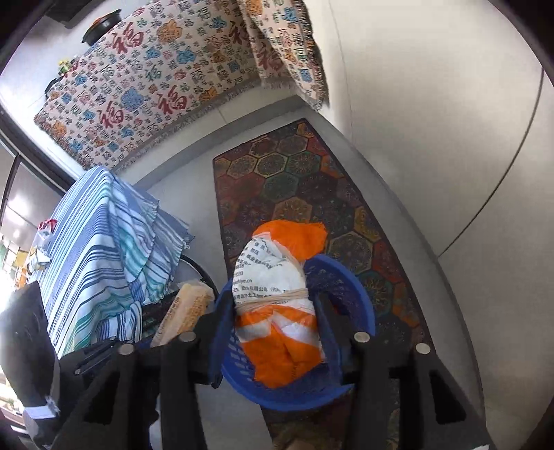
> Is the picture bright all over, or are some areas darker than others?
It's uneven, with bright patches at the upper left and much darker areas toward the bottom.
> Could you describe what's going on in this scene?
Dark gripper fingers are around an orange and white bundle with a band around its middle, above a round blue container. Below is a narrow strip of floor with a dark hexagon pattern, next to a large pale surface on the right. Floral and blue striped cloths cover surfaces on the left.
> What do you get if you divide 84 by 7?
84 divided by 7 is 12.
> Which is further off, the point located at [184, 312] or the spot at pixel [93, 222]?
The spot at pixel [93, 222] is the farther one.
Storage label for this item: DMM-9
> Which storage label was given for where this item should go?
DMM-9
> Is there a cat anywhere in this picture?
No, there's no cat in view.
